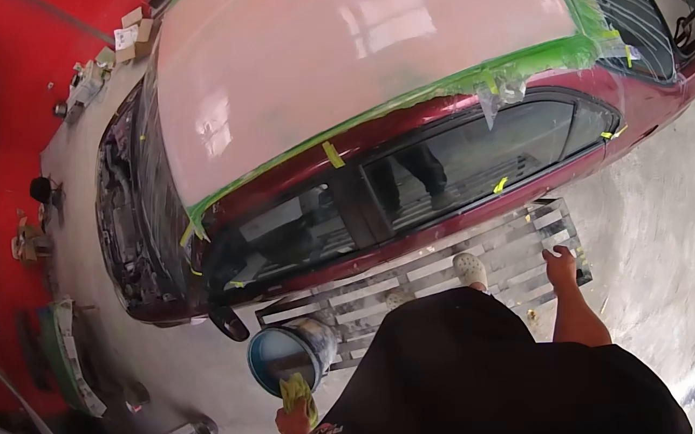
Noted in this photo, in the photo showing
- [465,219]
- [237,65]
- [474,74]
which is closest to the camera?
[474,74]

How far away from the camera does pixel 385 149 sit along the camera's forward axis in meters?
0.805

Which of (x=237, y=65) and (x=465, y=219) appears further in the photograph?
(x=465, y=219)

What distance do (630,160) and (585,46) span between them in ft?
5.827

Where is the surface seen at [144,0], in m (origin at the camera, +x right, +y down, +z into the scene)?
(-2.670, -2.598, 2.945)

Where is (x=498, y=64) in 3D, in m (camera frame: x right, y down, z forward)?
(0.360, -0.363, 0.677)

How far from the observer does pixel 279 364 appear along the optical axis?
52.38 inches

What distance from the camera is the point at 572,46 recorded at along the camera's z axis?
2.040ft

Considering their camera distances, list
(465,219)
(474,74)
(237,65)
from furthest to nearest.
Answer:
1. (465,219)
2. (237,65)
3. (474,74)

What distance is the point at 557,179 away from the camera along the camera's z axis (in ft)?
3.668

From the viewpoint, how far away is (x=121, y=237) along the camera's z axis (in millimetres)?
2113

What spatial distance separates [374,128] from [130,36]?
14.459 ft

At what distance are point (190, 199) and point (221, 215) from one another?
1.235 feet

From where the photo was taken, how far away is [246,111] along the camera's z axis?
105.3cm

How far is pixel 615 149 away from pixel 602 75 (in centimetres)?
48.0

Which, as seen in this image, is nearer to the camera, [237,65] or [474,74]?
[474,74]

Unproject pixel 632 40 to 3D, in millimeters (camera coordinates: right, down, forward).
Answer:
(926, -556, 664)

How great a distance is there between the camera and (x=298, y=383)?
2.286 feet

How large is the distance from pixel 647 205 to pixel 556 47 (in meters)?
1.996

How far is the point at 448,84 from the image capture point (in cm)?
71.4

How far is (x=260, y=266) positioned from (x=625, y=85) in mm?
1783

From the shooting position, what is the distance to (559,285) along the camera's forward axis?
51.8 centimetres
